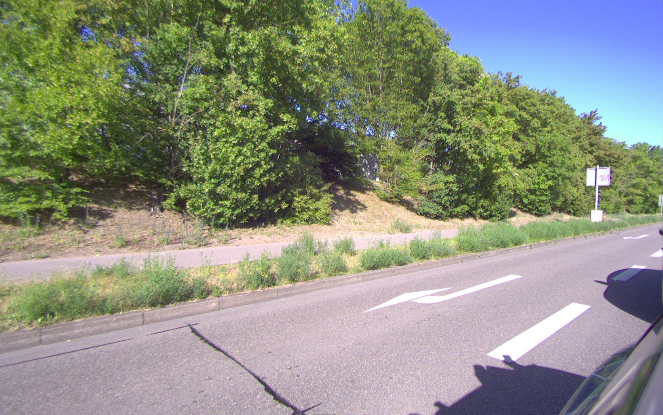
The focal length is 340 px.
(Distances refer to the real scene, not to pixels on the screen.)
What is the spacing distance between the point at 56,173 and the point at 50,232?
2.05 m

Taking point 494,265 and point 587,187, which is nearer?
point 494,265

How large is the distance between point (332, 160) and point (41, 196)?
12.0 m

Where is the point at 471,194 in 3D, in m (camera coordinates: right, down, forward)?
(8.51, -0.54, 20.25)

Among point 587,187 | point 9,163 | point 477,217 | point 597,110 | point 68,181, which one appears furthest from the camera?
point 597,110

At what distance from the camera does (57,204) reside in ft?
26.6

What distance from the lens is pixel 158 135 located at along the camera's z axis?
31.7ft

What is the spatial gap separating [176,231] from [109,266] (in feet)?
12.1

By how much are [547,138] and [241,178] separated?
24.6 meters

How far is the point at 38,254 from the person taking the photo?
6.99 meters

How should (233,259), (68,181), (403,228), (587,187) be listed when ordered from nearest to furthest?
(233,259) → (68,181) → (403,228) → (587,187)

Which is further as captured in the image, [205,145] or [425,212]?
[425,212]

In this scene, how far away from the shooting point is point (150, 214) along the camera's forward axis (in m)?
10.1

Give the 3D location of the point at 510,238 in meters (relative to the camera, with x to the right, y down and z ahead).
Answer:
(6.15, 1.12, 11.46)

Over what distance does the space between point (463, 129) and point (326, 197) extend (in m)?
8.23

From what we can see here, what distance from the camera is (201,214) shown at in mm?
9714

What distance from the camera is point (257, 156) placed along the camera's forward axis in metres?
10.6

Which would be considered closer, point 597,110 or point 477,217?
point 477,217

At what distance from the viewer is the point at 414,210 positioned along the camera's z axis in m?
18.6

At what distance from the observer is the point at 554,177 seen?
1077 inches

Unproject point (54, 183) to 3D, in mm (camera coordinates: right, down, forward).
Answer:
(-6960, -505, 8753)

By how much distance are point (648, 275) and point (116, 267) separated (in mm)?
10913

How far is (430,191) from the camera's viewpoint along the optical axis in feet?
62.2
